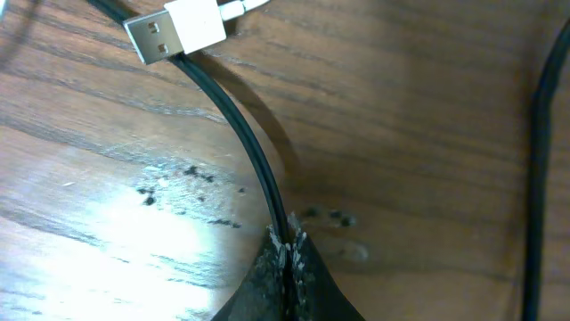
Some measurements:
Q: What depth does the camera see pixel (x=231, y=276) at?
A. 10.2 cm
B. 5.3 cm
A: A
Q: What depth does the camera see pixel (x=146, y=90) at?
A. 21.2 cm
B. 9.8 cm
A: B
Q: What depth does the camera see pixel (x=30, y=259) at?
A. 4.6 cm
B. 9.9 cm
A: B
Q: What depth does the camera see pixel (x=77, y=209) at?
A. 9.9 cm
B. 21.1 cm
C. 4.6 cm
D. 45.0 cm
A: A
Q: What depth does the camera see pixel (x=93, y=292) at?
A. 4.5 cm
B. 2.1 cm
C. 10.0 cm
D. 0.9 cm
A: C
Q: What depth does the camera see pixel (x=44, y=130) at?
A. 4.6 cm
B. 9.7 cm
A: B
